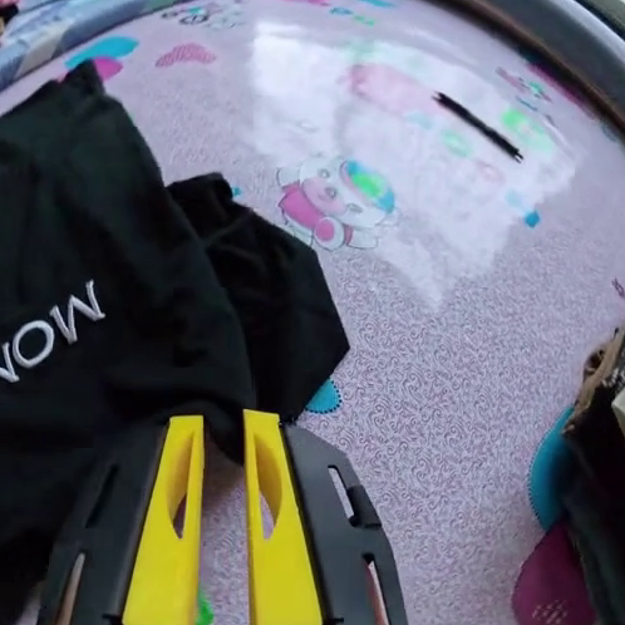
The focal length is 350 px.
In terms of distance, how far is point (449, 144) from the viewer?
0.481m

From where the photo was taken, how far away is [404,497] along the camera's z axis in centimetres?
27.5

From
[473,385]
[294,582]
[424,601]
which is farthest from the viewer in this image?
[473,385]

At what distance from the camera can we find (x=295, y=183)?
400mm

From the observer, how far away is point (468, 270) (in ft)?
1.273

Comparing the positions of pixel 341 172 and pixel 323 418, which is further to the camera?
pixel 341 172

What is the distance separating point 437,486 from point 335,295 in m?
0.197

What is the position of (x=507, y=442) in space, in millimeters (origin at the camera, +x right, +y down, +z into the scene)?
(199, 110, 314)

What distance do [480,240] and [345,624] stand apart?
0.434 m

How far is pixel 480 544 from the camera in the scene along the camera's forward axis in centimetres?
26.9

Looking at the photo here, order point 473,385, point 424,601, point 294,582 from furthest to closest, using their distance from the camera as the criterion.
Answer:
point 473,385
point 424,601
point 294,582

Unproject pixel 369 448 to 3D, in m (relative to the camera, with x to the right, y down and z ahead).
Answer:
(0.051, 0.110, 0.284)

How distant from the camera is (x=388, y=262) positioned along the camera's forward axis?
0.372 metres

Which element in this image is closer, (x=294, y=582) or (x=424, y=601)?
(x=294, y=582)

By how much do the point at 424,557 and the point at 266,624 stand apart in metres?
0.282

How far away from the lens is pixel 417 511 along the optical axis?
0.894 feet

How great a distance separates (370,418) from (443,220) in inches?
9.93

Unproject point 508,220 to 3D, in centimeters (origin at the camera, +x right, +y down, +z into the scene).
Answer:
(25.4, -13.0, 43.6)

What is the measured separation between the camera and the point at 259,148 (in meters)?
0.419

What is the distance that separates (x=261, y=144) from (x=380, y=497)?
0.404m

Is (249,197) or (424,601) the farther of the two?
(249,197)

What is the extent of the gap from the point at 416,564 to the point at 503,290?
29.8cm

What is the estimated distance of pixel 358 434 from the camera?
28.7 centimetres
